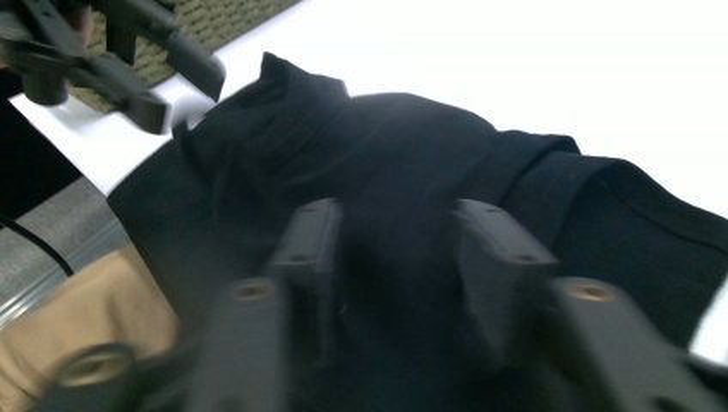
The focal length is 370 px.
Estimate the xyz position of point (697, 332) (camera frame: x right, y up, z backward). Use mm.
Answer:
(134, -51, -149)

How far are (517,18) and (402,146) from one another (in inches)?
9.64

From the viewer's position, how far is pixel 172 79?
1.374 feet

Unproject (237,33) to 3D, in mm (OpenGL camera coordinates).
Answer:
(-157, 215, -465)

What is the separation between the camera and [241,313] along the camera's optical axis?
6.2 centimetres

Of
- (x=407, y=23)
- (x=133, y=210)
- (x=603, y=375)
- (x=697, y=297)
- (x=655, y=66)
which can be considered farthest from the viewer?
(x=407, y=23)

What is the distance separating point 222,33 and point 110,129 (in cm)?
17.6

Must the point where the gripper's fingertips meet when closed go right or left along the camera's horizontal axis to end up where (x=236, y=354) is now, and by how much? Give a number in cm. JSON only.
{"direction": "left", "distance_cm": 2.7}

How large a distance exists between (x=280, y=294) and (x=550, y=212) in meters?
0.146

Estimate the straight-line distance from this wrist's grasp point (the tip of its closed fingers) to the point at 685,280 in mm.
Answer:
141

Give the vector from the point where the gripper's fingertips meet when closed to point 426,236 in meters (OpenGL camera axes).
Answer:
(0.022, -0.009, -0.072)

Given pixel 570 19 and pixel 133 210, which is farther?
pixel 570 19

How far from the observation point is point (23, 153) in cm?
120.5

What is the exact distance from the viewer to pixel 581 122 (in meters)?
0.251

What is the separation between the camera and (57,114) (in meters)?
0.412

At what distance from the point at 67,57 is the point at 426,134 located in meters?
0.194

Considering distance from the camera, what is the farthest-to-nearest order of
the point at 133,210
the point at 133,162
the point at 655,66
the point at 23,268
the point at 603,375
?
the point at 23,268 > the point at 133,162 > the point at 655,66 > the point at 133,210 > the point at 603,375

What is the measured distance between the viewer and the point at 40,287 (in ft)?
4.047

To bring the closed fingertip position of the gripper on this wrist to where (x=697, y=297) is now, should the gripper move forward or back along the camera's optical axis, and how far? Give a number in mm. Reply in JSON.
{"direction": "forward", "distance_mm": 43}

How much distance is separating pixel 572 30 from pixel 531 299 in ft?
1.147

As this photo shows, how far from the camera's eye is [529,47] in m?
0.325

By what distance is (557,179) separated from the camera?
0.595 feet

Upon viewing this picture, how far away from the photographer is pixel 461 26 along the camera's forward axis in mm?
375

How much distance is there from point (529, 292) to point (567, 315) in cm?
1.1

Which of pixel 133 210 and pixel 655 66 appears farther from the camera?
pixel 655 66

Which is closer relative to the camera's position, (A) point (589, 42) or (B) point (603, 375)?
(B) point (603, 375)

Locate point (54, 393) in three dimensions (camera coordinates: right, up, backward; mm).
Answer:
(-43, -26, -52)
